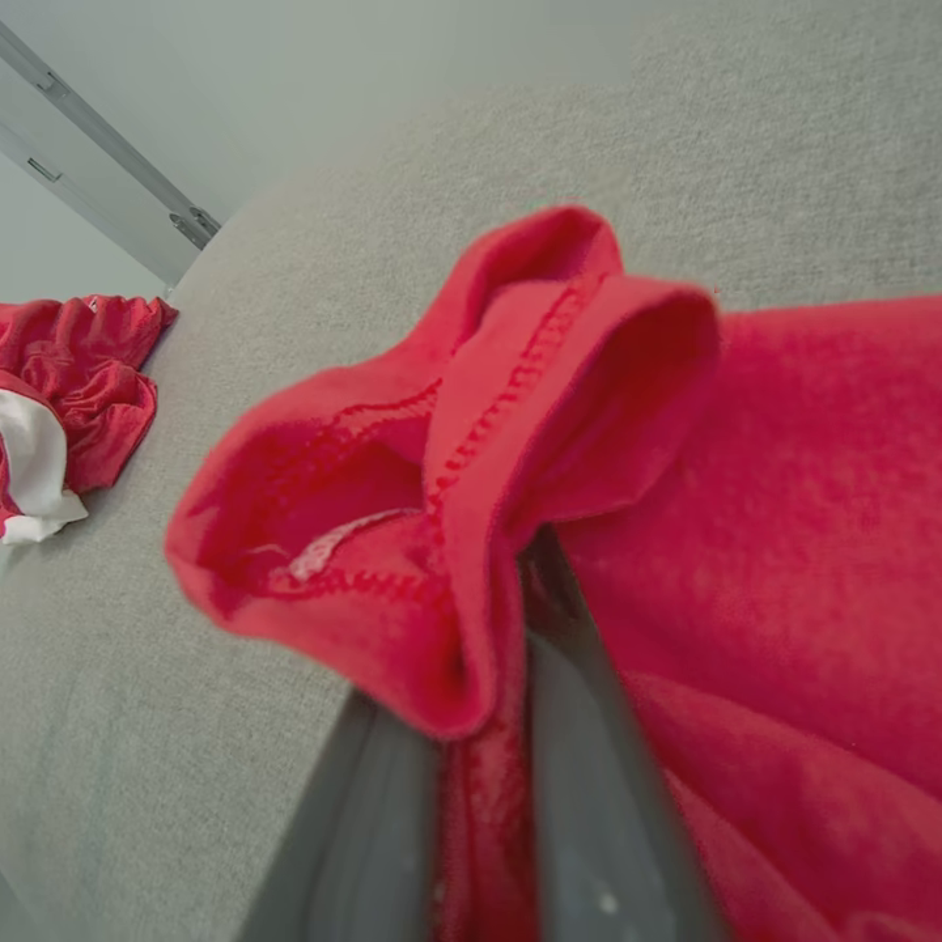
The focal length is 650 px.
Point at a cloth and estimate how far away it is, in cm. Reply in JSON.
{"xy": [35, 410], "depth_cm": 32.0}
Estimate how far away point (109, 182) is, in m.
1.077
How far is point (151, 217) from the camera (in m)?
1.118
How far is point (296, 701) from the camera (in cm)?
20.1
